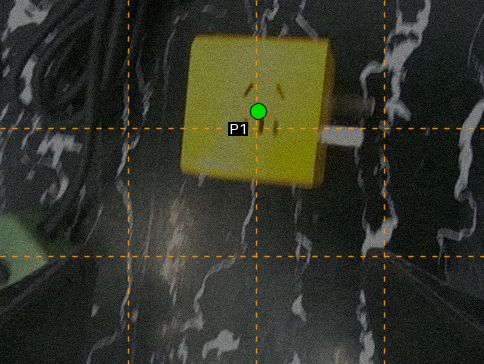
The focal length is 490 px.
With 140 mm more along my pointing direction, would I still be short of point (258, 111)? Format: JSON {"result": false}
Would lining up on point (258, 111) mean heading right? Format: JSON {"result": true}
